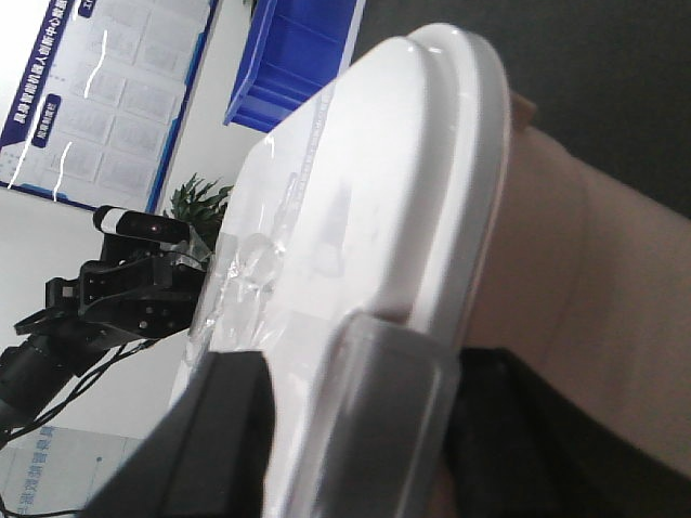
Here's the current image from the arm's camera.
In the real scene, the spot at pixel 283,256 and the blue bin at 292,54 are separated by 808 millimeters, point to point.
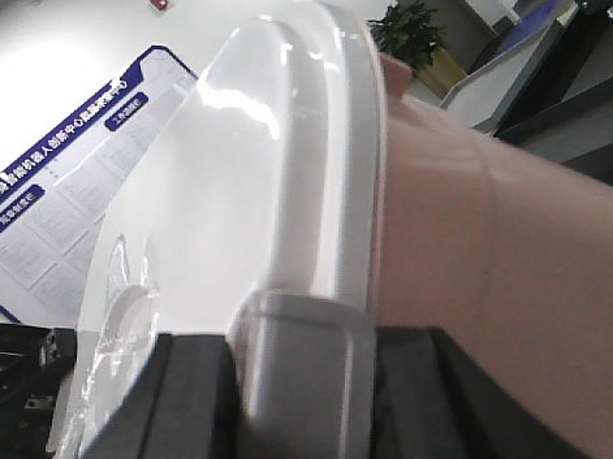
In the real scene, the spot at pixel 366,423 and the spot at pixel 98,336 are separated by 148 millimeters, point to point.
